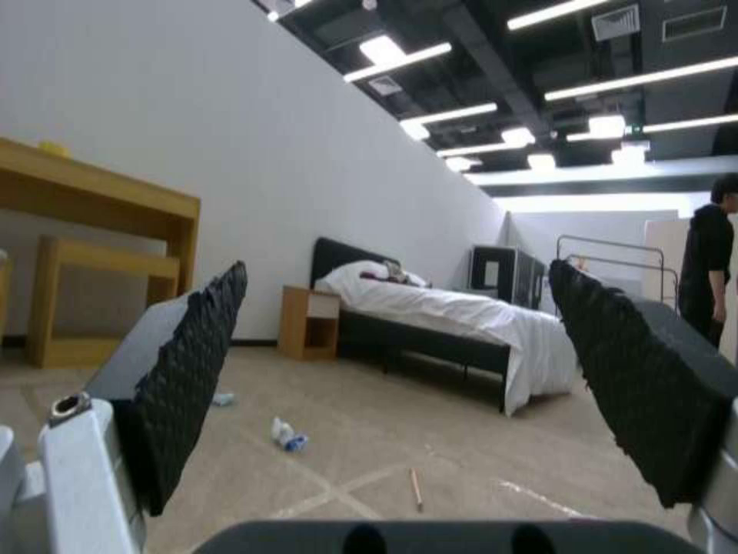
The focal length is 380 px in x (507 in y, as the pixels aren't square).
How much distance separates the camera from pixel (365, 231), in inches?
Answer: 162.3 in
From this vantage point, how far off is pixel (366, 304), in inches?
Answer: 121.2 in
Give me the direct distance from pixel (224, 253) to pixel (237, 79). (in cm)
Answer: 102.0 cm
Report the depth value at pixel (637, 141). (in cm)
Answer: 727.5 cm
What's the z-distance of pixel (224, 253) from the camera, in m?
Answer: 2.864 m
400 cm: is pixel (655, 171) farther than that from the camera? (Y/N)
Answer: Y
